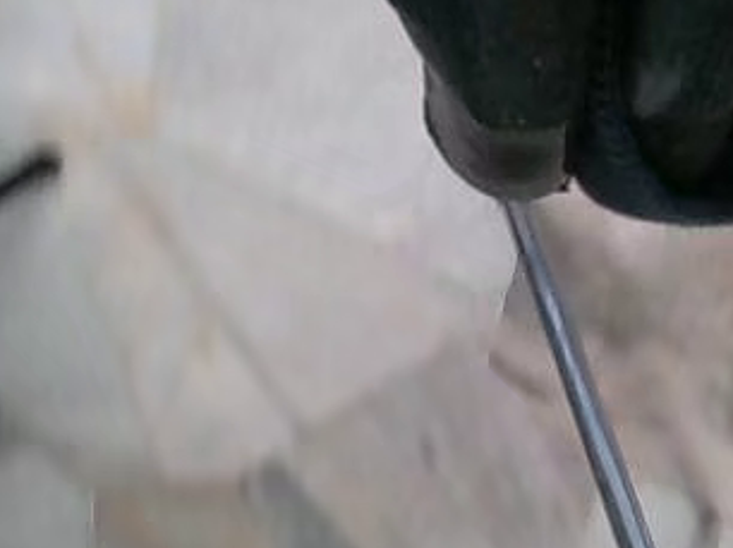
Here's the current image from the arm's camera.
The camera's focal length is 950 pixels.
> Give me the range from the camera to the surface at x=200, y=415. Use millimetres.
895mm
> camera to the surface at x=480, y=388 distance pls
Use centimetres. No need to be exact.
84cm
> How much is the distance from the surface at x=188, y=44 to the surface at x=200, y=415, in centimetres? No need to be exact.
34cm
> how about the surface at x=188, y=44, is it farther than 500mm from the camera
yes
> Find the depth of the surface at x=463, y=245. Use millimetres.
779mm
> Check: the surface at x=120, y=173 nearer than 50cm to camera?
no
